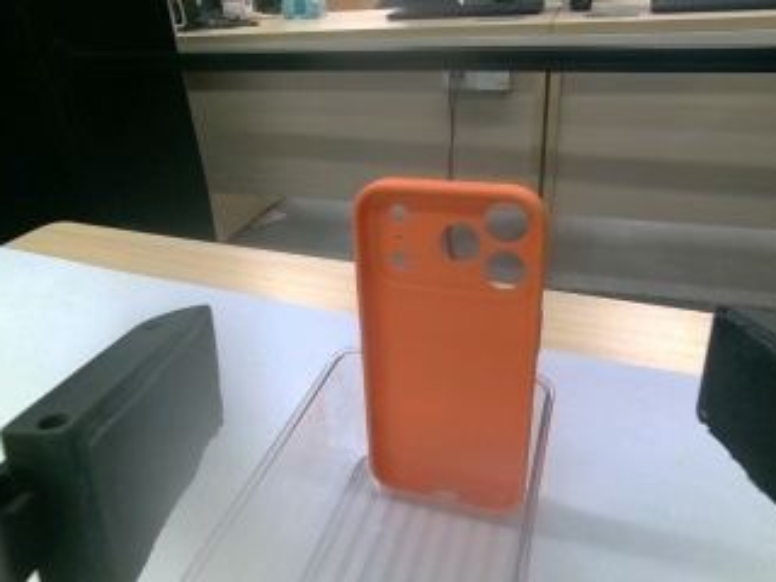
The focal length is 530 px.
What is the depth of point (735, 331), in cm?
8.5
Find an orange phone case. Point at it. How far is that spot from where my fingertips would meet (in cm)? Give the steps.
Where the fingertips would meet: at (453, 321), depth: about 11.2 cm
Orange phone case: at (449, 270), depth: about 21.2 cm
Forward = object depth - fingertip depth = 21.2 - 11.2 = 10.0 cm
Right of the fingertips: about 0.7 cm
Down from the fingertips: about -1.4 cm
Distance = sqrt(forward^2 + right^2 + down^2) = sqrt(10.0^2 + 0.7^2 + (-1.4)^2) = 10.1 cm
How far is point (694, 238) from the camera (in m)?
1.71
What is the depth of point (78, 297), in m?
0.45
